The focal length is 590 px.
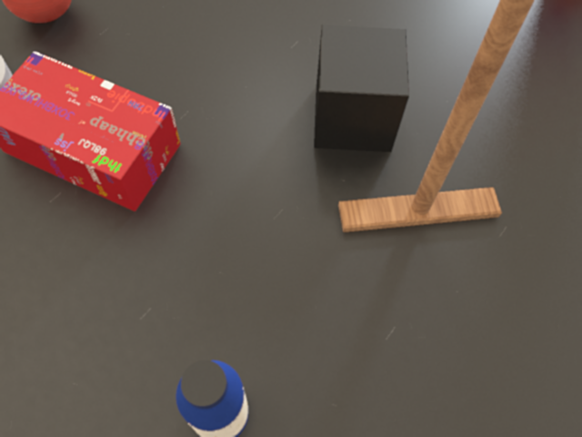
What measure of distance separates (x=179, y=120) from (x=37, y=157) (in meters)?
0.150

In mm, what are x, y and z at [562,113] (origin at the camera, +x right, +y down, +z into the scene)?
(305, -118, 657)

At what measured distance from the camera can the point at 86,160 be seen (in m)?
0.540

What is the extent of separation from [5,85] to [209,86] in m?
0.208

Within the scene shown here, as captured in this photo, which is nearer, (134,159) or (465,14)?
(134,159)

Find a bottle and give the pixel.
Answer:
(213, 399)

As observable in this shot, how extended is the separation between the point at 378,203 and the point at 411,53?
0.216 metres

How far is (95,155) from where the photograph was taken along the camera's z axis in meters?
0.543

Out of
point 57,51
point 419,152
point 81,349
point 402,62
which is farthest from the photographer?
point 57,51

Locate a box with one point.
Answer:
(85, 129)

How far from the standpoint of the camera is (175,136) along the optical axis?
0.604 metres

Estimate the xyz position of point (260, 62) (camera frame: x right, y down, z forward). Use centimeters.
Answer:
(-3.5, -18.1, 68.1)

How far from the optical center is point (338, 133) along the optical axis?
601 mm

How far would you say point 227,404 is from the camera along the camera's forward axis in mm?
405

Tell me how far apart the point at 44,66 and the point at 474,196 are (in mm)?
453

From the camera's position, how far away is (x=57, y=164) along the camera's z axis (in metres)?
0.573

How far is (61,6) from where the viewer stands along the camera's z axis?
2.207 feet

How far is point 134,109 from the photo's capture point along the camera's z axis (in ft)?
1.862

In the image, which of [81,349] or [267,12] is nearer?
[81,349]
